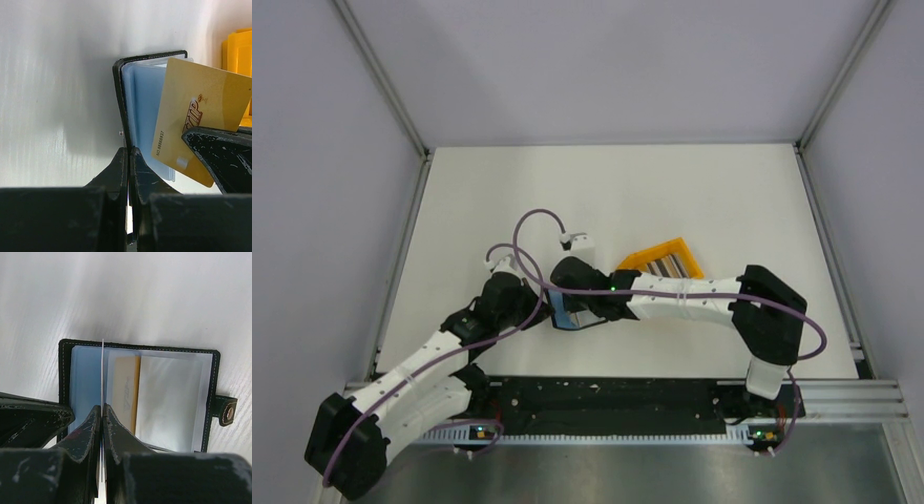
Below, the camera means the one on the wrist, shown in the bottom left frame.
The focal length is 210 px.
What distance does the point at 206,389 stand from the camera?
0.202m

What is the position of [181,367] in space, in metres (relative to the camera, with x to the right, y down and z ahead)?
(0.052, -0.010, 0.204)

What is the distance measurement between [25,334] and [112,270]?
122 millimetres

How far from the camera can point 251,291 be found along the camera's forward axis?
7.54 inches

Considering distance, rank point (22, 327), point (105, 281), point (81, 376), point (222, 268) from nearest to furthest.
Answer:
point (81, 376) < point (222, 268) < point (105, 281) < point (22, 327)

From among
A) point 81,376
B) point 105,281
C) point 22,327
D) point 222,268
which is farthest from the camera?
point 22,327

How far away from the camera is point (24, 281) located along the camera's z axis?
232mm

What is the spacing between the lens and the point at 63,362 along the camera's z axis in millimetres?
169

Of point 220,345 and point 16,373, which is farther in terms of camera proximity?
point 16,373

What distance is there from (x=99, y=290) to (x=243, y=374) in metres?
0.160

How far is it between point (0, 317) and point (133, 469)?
27.5cm

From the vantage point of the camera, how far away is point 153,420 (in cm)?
21.0

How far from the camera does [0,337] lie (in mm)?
246

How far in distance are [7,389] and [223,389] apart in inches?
9.57

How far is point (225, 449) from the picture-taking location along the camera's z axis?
8.21 inches

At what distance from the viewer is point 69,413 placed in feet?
0.565

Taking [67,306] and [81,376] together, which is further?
[67,306]

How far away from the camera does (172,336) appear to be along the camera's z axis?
8.18 inches

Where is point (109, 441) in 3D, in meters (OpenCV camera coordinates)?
(-0.006, 0.026, 0.084)

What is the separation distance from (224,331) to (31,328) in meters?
0.202

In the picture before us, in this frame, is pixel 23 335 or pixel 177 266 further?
pixel 23 335

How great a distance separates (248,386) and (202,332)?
6.3cm

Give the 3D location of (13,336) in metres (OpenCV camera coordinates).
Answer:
(-0.135, -0.050, 0.242)
